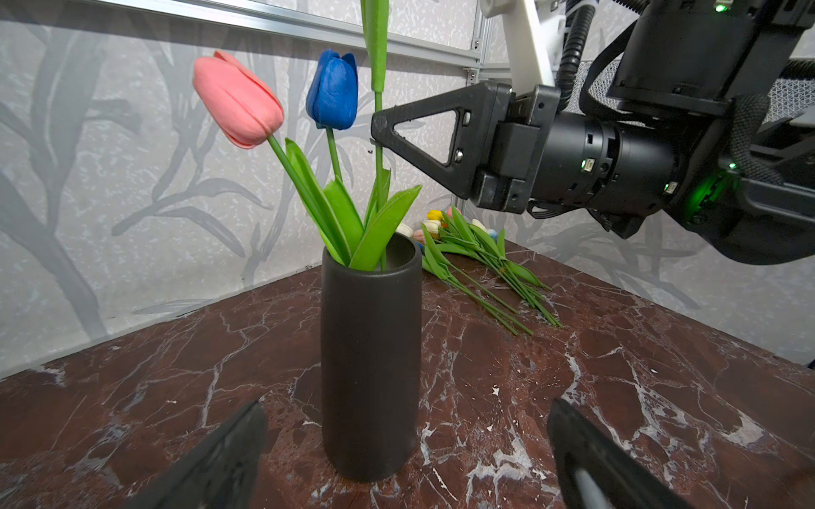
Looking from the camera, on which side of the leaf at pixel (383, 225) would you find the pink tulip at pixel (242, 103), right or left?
left
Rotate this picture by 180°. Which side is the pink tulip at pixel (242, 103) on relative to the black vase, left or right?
right
